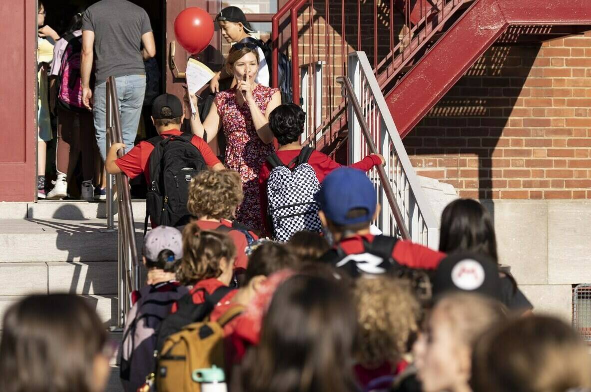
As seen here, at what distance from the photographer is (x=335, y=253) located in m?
6.28

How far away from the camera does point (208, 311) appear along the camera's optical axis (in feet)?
22.8

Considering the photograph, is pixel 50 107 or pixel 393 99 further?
pixel 50 107

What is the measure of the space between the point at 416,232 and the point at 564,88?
21.6 feet

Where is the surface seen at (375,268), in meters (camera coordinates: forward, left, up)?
(6.18, -0.28, -0.26)

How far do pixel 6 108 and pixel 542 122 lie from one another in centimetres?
534

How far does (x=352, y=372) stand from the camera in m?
4.63

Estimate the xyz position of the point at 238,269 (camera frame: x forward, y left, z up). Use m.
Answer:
(8.62, 0.28, -0.36)

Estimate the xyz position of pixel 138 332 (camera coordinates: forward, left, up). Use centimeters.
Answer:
(768, 69, -60)

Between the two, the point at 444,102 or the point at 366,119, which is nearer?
the point at 366,119

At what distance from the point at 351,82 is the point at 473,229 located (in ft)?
21.7

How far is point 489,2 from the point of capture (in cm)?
1382

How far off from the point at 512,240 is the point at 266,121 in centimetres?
577

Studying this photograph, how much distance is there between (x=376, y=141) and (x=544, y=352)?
885 cm

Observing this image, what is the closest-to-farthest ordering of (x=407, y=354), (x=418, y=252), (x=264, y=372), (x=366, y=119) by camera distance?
(x=264, y=372), (x=407, y=354), (x=418, y=252), (x=366, y=119)

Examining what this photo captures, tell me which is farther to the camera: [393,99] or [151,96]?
[151,96]

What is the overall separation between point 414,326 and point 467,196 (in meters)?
12.0

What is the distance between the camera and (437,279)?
5.89 meters

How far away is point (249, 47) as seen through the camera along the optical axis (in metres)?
12.3

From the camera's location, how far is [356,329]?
4.51 m

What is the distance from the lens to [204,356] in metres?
6.36

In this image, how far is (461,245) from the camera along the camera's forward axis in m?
6.65

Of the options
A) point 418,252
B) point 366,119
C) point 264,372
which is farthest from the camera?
point 366,119
